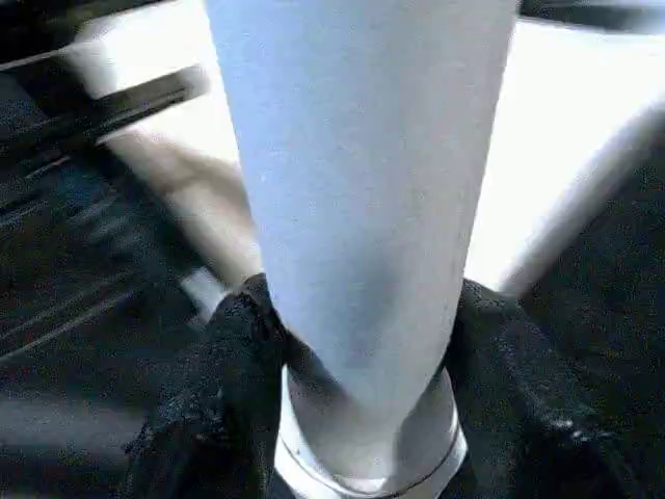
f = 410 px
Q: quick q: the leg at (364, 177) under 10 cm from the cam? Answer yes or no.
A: yes
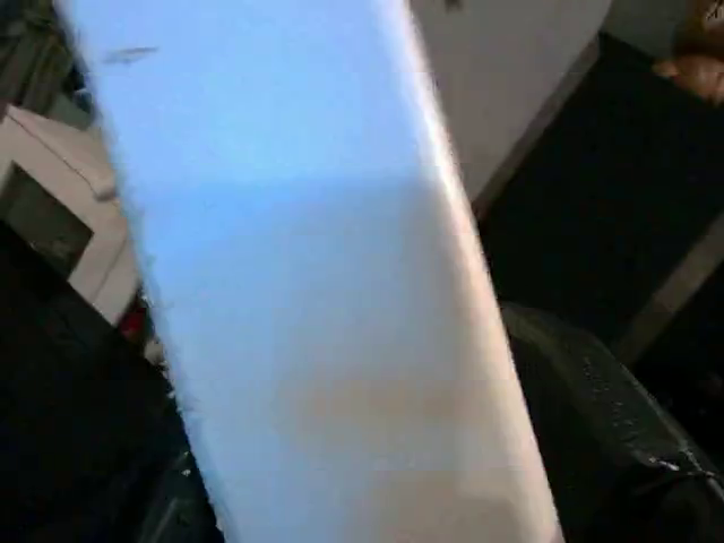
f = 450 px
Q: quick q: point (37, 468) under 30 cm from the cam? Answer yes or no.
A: no
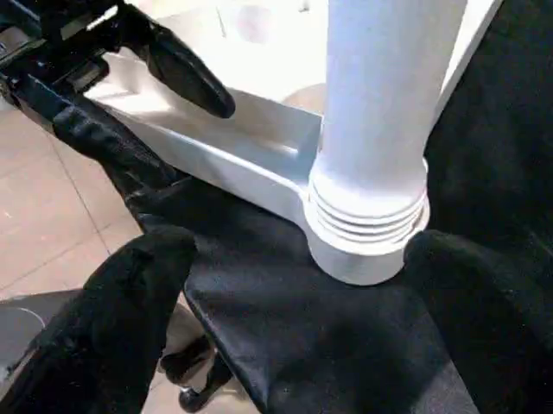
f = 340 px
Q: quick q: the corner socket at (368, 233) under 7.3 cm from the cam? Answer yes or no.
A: no
